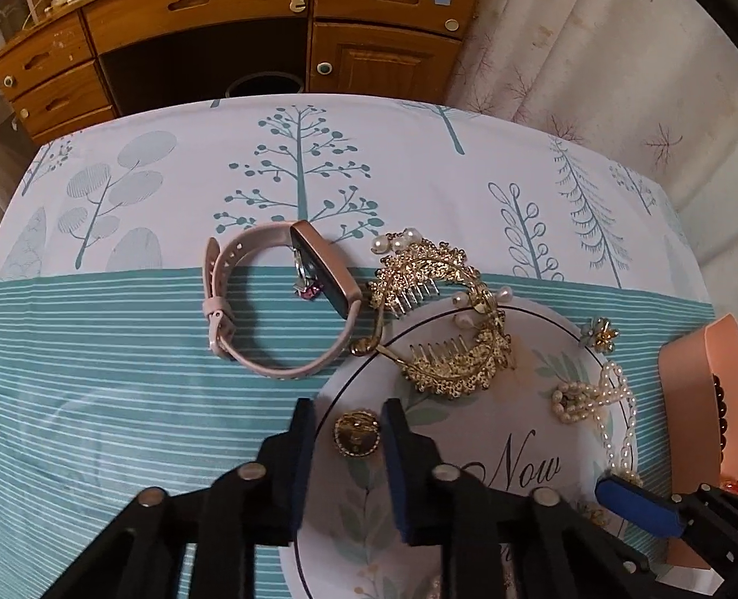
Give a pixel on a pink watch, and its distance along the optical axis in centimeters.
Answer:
(285, 299), 14.4 centimeters

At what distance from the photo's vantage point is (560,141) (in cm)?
24.4

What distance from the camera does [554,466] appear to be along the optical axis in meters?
0.133

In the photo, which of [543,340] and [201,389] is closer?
[201,389]

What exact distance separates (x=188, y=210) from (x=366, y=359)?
12.0 centimetres

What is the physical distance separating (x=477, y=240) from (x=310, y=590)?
7.40 inches

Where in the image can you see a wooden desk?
[247, 7]

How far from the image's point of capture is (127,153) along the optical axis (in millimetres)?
165

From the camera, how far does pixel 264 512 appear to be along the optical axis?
0.063 m

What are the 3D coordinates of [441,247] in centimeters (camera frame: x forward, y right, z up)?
(16.3, 3.6, 2.6)

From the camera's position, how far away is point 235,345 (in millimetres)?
132

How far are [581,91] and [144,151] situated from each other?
56.9 cm

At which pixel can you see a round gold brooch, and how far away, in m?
[356,435], 0.126 m

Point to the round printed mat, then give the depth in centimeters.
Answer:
(533, 391), 14.6 centimeters

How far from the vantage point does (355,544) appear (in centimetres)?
10.8

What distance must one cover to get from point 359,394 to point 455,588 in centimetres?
9.4

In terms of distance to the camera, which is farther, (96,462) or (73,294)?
(73,294)

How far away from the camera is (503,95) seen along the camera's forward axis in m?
0.544

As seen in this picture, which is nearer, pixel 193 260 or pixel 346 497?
pixel 346 497

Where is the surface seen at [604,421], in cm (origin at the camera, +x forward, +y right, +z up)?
(14.6, 13.7, -6.5)

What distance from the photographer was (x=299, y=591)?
0.312 ft
